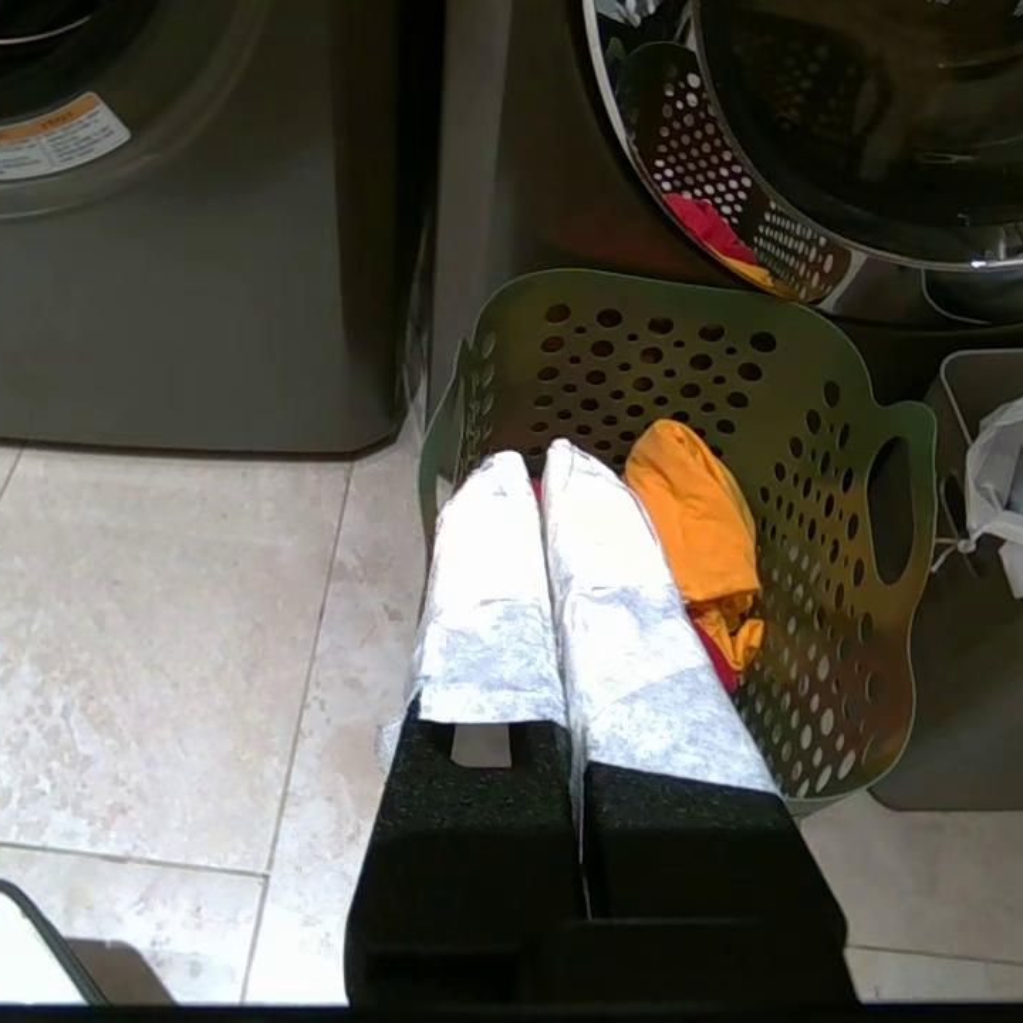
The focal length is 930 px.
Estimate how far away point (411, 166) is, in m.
0.70
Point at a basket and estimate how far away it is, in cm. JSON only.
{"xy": [600, 353], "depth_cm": 72.0}
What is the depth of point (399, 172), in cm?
69.8
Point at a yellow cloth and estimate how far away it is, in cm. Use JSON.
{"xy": [688, 492], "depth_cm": 74.3}
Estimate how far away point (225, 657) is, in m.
0.82
